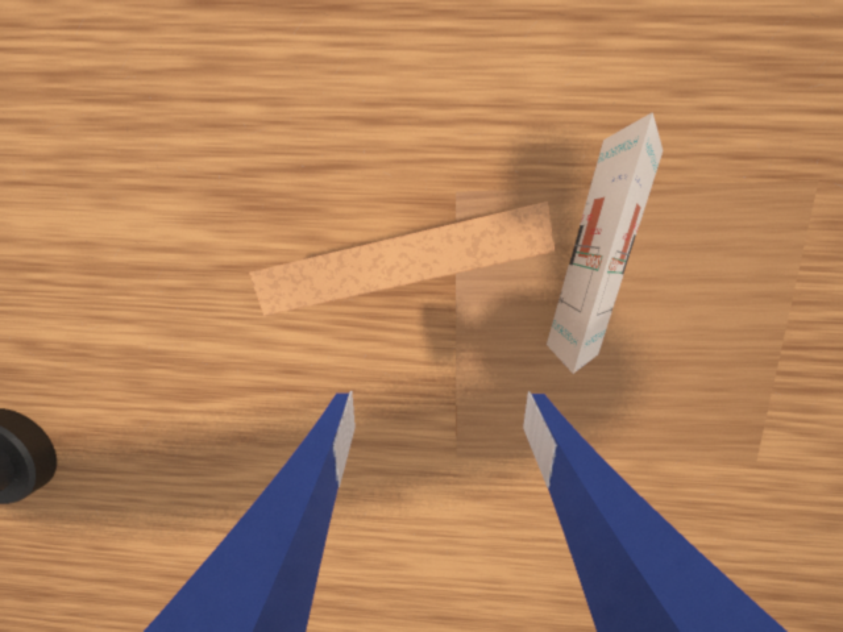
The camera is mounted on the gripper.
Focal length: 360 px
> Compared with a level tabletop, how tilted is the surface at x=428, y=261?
0°.
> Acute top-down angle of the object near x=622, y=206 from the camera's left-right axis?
80°.
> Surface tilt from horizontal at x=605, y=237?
90°.
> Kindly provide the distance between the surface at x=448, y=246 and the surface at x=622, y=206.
104 millimetres.
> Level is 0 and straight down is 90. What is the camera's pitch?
76°.
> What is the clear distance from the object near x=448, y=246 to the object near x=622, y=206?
37 millimetres.
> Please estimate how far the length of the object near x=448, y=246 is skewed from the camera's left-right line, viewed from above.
13°.
